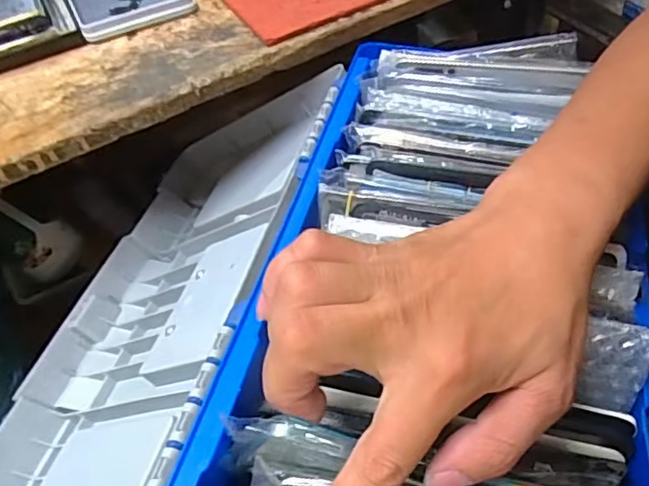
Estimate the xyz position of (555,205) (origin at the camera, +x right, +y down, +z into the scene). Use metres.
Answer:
(0.103, -0.016, 0.236)

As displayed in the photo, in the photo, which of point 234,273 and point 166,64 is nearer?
point 234,273

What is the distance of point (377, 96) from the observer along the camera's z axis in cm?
42.7

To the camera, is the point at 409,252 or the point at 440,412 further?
the point at 409,252

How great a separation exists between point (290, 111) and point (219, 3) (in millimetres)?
110

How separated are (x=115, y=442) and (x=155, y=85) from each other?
0.27 metres

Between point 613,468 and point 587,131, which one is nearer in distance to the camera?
point 613,468

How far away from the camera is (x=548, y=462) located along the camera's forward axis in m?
0.24

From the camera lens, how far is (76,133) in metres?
0.45

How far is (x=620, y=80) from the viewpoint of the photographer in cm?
28.1

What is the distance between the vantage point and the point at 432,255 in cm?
23.4

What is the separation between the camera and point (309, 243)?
0.23 m

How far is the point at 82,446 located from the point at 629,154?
1.260 ft

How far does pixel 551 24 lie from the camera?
2.533ft

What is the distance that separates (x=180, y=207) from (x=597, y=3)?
0.59m

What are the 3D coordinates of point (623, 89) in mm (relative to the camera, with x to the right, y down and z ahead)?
(156, -80, 277)

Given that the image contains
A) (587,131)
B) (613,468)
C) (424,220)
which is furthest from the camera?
(424,220)

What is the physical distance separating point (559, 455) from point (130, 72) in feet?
1.41

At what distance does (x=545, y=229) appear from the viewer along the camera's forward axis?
0.758ft

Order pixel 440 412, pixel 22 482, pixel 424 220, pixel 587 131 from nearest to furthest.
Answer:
pixel 440 412 < pixel 587 131 < pixel 424 220 < pixel 22 482

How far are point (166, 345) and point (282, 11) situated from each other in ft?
0.99

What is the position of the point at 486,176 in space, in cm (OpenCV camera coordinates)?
(10.8, -4.2, 35.6)

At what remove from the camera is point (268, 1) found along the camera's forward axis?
0.53 meters
